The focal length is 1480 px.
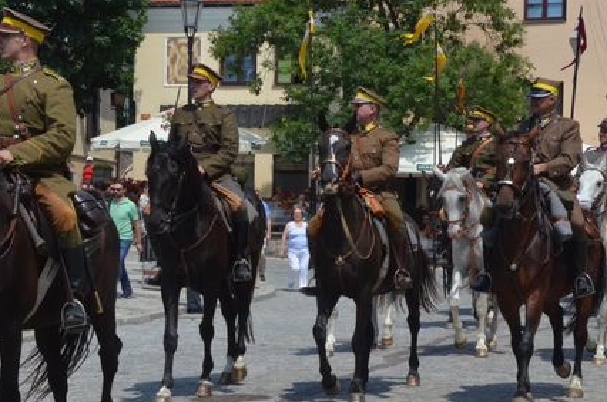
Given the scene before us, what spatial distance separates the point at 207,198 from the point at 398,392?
7.99 ft

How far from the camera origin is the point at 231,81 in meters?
53.6

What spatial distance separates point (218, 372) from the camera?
1472cm

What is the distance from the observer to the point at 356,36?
1685 inches

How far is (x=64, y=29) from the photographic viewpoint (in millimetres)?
47139

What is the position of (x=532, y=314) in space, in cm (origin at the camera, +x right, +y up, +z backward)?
(194, -96, -1255)

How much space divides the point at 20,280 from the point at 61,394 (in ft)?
3.82

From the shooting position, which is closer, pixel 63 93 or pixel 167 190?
pixel 63 93

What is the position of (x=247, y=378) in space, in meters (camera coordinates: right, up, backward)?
(-0.54, -1.70, -14.12)

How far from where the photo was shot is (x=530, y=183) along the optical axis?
12591 mm

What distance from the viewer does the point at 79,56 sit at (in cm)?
4797

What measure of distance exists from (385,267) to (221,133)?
1952mm

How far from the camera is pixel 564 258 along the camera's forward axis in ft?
43.8

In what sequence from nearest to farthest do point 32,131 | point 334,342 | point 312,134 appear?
1. point 32,131
2. point 334,342
3. point 312,134

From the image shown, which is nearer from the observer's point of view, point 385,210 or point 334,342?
point 385,210

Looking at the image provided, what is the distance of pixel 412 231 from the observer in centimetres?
1484

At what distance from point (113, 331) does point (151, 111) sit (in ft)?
151

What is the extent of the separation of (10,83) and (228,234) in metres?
4.68

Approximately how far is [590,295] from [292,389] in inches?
112

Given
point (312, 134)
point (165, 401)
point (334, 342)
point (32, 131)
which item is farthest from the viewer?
point (312, 134)

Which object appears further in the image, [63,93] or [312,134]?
[312,134]

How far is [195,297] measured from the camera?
2369 centimetres

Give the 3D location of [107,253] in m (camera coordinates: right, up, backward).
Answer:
(-1.28, -0.34, -9.66)
